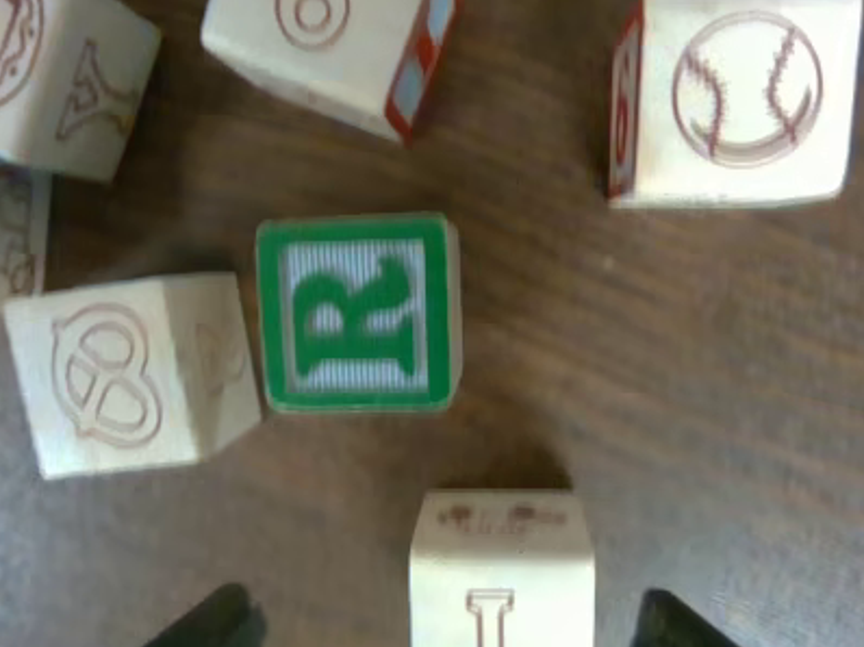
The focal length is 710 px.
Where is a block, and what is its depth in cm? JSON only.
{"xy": [502, 561], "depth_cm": 11.3}
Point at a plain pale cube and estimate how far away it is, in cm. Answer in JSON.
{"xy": [5, 59], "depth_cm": 10.8}
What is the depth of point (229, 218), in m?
0.140
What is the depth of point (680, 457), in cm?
14.0
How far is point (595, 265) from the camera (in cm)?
13.6
